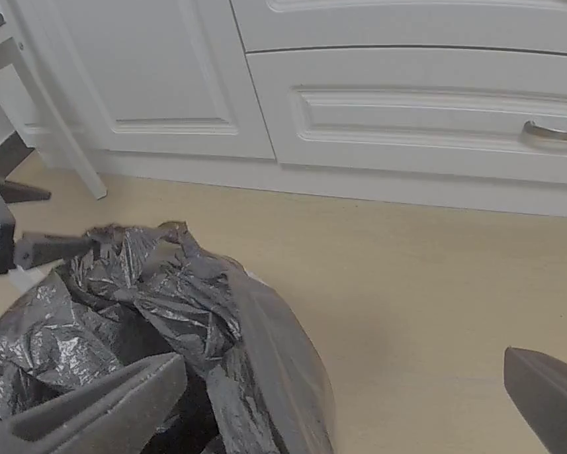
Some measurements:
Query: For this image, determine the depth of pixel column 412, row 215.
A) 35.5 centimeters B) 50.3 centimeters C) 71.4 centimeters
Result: B) 50.3 centimeters
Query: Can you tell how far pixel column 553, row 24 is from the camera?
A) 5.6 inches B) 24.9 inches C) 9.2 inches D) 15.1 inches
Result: C) 9.2 inches
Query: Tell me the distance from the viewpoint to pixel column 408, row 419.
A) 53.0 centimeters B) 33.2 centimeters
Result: B) 33.2 centimeters
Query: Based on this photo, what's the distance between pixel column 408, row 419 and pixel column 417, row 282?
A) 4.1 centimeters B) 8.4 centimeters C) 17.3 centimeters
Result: C) 17.3 centimeters
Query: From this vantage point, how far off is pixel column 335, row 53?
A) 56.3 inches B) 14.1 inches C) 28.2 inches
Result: B) 14.1 inches
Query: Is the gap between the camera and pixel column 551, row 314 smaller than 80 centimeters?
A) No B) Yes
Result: B) Yes
